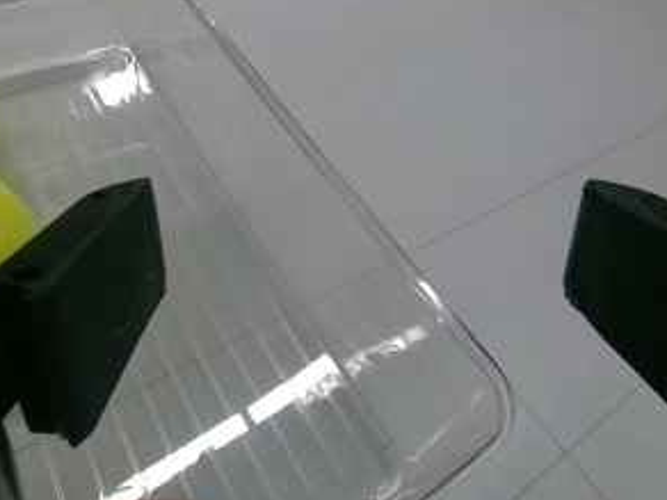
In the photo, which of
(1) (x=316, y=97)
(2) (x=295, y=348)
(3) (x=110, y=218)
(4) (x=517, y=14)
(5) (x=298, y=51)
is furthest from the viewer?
(4) (x=517, y=14)

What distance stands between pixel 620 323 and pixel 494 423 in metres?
0.10

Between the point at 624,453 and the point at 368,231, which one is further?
the point at 368,231

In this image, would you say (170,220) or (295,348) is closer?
(295,348)

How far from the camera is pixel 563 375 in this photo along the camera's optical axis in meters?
0.18

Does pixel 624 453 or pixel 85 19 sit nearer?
pixel 624 453

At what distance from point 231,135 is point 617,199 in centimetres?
18.5

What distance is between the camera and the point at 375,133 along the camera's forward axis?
0.25 m

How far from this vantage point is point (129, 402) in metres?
0.16

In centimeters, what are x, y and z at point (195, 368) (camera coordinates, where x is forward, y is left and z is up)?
(16.8, 4.7, -4.0)

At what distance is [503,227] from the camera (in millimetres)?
225

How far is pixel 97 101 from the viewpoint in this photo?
0.24 metres

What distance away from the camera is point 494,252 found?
216 mm

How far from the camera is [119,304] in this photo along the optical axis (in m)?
0.08

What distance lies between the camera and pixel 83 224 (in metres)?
0.08

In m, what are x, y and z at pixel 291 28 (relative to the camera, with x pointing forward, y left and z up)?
(0.297, 0.026, 0.134)

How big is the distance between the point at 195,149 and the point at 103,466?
0.452ft

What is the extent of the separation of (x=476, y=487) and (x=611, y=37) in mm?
324

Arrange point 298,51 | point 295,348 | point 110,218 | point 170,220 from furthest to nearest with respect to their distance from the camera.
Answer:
1. point 298,51
2. point 170,220
3. point 295,348
4. point 110,218

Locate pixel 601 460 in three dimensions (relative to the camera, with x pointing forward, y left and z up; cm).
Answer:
(16.9, -9.2, -7.2)

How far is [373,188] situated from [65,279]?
0.565 feet

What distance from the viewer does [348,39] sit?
29.7cm

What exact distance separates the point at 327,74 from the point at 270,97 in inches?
1.52
